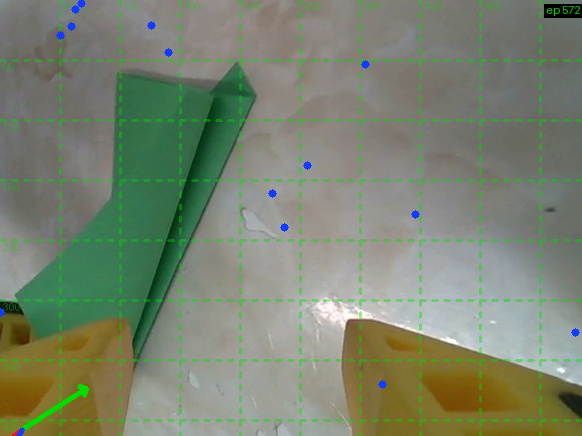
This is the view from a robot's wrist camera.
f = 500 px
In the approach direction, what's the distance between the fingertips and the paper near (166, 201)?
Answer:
8.9 cm
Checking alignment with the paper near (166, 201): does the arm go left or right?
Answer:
left
